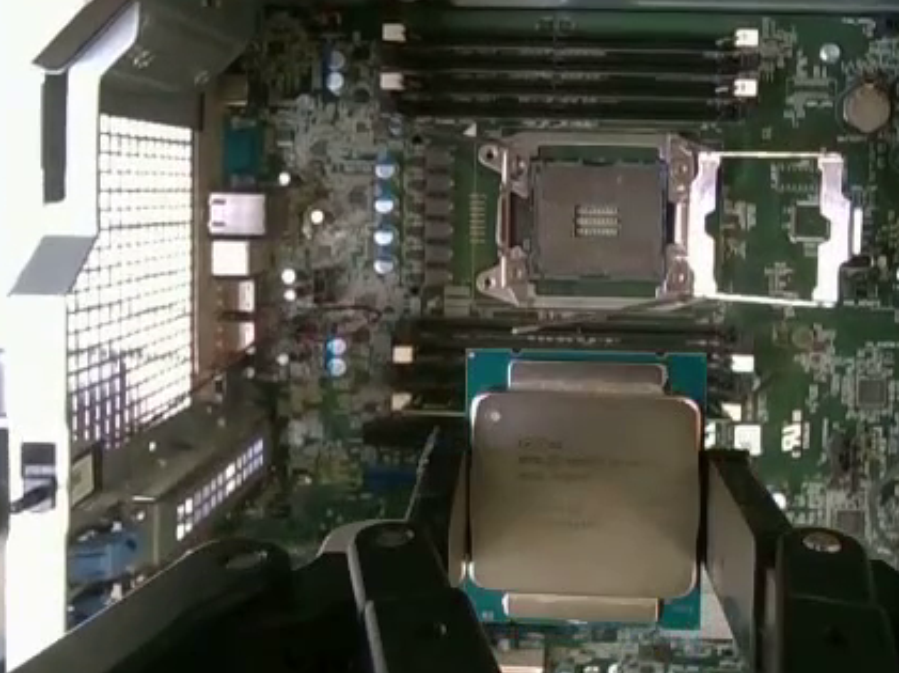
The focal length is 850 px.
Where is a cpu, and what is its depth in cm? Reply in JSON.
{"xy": [586, 488], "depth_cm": 15.9}
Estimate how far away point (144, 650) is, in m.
0.085
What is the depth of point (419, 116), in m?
0.369
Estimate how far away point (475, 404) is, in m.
0.164
